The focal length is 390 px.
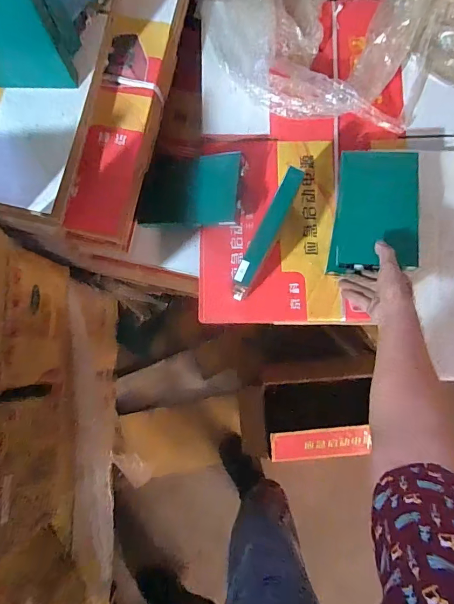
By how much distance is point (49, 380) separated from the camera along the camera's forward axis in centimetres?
71.2

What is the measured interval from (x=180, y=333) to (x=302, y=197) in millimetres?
719

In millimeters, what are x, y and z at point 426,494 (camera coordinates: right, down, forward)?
(161, 155, 310)

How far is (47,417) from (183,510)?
0.770m

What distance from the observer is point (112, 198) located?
0.676 meters

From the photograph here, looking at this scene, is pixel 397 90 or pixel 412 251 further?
pixel 397 90

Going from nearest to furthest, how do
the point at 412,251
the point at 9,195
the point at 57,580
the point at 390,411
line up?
1. the point at 390,411
2. the point at 9,195
3. the point at 412,251
4. the point at 57,580

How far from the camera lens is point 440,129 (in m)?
0.778

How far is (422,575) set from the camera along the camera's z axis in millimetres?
248

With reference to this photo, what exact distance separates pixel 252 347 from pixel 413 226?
2.379 ft

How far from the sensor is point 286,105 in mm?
758

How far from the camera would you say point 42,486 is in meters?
0.684

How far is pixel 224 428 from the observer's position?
45.74 inches

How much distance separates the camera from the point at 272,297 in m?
0.740

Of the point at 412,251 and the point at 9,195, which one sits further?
the point at 412,251

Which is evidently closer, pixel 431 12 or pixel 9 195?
pixel 9 195

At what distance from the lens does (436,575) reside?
24.2cm

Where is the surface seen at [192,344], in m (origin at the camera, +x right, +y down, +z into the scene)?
(-0.120, 0.146, 1.336)

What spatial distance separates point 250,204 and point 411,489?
1.875 feet

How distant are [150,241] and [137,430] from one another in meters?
0.782

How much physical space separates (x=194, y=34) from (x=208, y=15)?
2.75 inches

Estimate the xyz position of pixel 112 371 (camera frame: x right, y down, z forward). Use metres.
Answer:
(-0.341, 0.209, 1.156)

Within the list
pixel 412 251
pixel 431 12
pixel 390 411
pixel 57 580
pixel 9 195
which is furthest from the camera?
pixel 57 580
